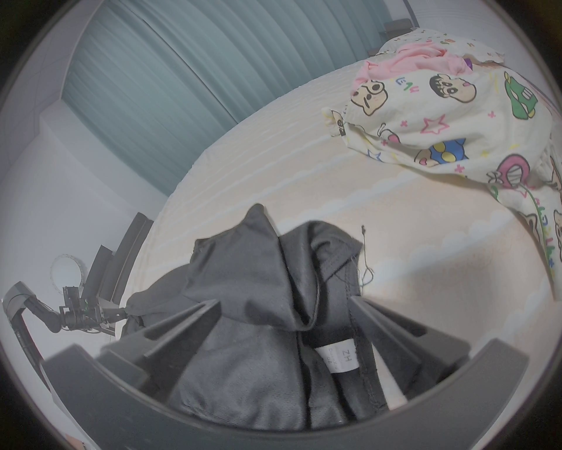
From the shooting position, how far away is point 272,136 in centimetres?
37.5

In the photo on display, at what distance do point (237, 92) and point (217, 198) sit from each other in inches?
51.75

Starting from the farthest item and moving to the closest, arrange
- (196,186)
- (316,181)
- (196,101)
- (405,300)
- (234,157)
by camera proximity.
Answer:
(196,101) → (196,186) → (234,157) → (316,181) → (405,300)

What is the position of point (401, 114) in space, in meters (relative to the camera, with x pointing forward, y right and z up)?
(0.094, 0.108, 0.100)

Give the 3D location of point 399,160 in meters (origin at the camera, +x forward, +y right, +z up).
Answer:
(0.125, 0.123, 0.067)

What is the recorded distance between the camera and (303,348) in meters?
0.087

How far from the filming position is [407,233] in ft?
0.320

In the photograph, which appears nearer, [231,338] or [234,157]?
[231,338]

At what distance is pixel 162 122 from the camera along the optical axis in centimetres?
112.8

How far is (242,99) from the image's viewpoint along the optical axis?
1081 millimetres

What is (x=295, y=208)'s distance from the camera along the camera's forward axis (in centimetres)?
17.8

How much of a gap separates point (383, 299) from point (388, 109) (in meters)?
0.163

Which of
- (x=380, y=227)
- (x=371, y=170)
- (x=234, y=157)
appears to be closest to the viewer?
(x=380, y=227)

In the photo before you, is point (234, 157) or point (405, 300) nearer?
point (405, 300)

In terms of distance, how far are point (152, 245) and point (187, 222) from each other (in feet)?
1.080

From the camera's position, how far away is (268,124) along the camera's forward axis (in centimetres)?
46.9

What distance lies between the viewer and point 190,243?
289mm

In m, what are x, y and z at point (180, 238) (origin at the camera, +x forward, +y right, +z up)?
(0.337, -0.252, -0.034)

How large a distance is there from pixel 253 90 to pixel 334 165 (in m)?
1.397

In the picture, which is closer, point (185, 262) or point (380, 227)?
point (380, 227)

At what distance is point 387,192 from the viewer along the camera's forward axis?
12.4 cm

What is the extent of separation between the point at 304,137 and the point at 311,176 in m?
0.130

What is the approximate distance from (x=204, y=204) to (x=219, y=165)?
22.7cm
